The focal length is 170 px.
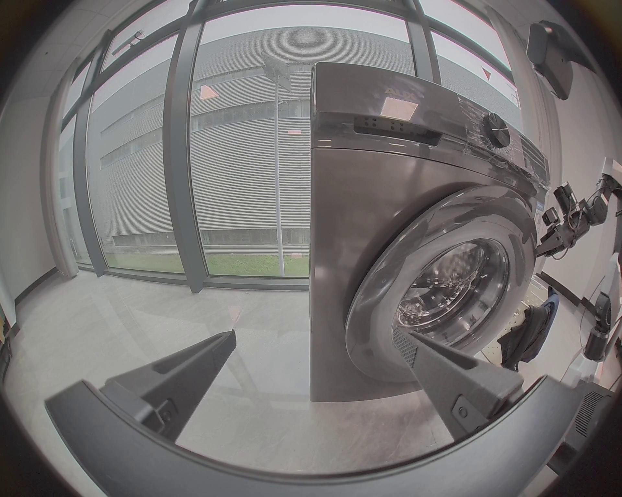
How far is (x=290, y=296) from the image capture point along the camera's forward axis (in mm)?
1003

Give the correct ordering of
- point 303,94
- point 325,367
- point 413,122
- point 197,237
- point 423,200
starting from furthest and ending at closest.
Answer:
1. point 197,237
2. point 303,94
3. point 325,367
4. point 423,200
5. point 413,122

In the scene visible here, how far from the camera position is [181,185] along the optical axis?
805 millimetres

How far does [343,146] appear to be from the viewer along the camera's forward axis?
178 millimetres

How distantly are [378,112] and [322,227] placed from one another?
6.17 inches

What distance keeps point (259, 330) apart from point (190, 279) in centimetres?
61.2

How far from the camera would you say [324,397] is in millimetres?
423

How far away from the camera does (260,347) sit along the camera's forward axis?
66.2 cm

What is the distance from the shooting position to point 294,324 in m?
0.802

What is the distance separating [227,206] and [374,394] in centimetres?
114.0

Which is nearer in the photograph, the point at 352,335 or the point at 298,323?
the point at 352,335

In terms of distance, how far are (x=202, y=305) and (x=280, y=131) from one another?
109.0 cm

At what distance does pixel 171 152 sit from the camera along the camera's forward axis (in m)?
0.675

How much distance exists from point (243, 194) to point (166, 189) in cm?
46.2

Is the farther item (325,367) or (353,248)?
(325,367)

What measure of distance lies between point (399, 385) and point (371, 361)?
0.282 m

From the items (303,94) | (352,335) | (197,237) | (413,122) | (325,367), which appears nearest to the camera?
(413,122)

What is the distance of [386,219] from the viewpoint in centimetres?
21.0

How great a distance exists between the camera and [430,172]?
18.0 centimetres

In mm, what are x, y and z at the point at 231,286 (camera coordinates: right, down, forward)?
(-530, 251, 1052)

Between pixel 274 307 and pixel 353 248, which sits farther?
pixel 274 307

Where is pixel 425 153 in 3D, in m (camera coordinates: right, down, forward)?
(0.147, -0.122, 0.171)

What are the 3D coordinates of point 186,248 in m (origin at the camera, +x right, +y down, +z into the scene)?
(-0.761, -0.002, 0.891)
